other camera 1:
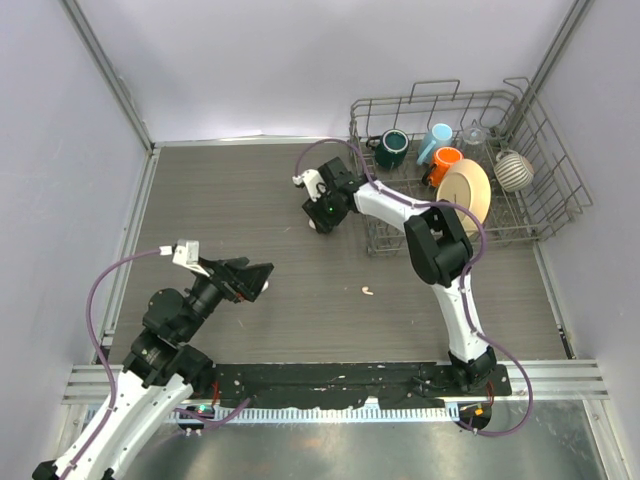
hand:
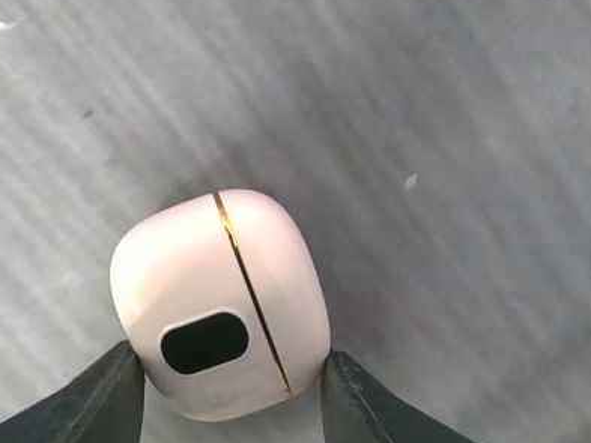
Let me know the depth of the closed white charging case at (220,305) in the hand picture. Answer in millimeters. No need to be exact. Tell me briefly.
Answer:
Approximately 125mm.
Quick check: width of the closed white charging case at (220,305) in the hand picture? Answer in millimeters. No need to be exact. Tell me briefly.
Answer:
Maybe 43mm.
